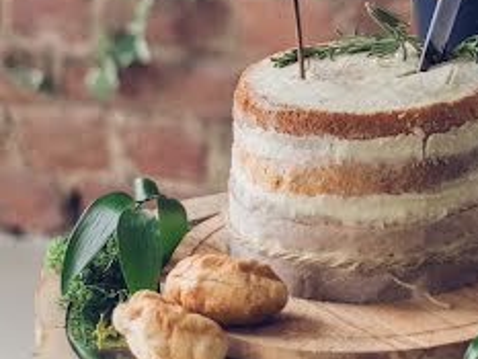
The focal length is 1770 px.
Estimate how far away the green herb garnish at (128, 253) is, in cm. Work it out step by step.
Opposite edges: (177, 200), (72, 335)
Actual size ≈ 10.6 cm
Size in the image = √((177 - 72)² + (335 - 200)²) = 171 px
Depth = focal length × actual size / size in the image = 1770 × 10.6 / 171 = 109.7 cm
